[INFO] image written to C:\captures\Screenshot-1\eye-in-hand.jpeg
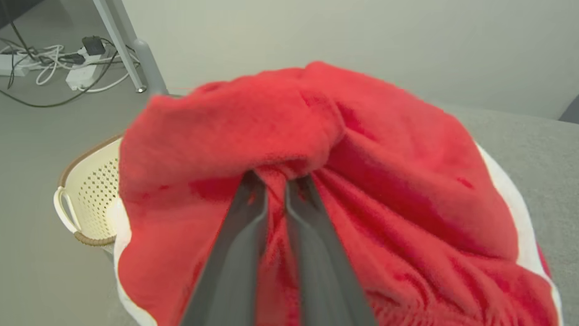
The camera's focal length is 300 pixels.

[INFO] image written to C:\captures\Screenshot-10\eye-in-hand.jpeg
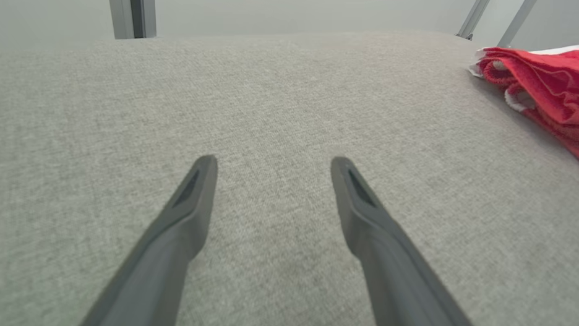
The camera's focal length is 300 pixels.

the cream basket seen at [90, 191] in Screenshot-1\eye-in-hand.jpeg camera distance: 63 cm.
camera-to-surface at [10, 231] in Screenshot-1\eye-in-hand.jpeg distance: 70 cm.
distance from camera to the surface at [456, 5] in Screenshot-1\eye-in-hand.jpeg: 48 cm.
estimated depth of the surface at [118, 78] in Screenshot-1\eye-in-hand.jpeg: 102 cm.
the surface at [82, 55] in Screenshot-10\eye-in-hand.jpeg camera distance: 20 cm.
